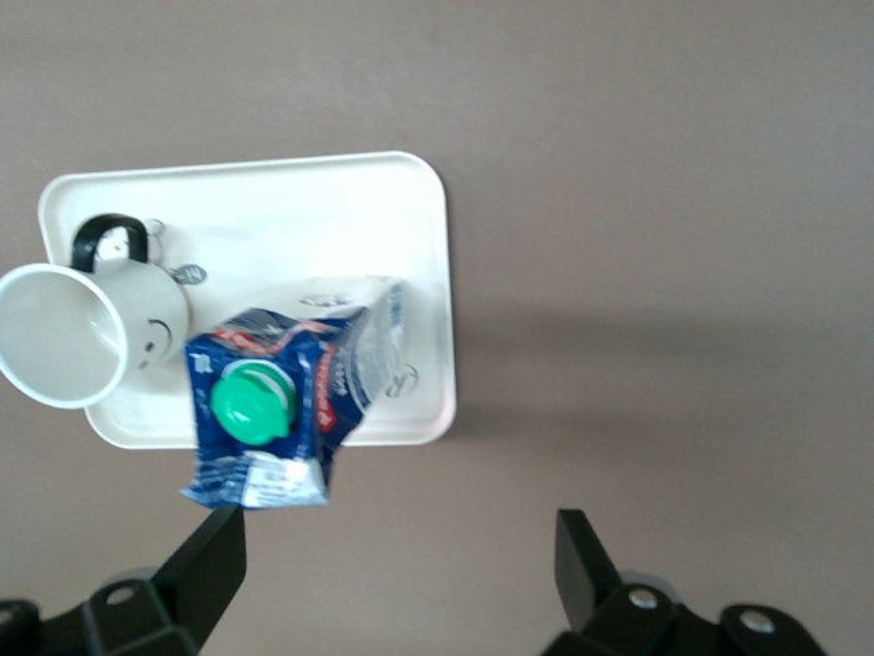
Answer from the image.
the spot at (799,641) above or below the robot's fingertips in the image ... Below.
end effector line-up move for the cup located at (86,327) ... Left: 26.2 cm; up: 3.3 cm.
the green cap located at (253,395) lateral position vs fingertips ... Left: 6.4 cm.
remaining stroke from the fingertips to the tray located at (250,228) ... 25.0 cm.
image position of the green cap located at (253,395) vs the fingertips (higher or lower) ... Higher.
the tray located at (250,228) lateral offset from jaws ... Left: 13.0 cm.
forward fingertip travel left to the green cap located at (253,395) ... 5.1 cm.
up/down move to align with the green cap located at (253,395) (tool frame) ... Up: 2.8 cm.
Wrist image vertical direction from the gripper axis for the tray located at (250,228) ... Up.
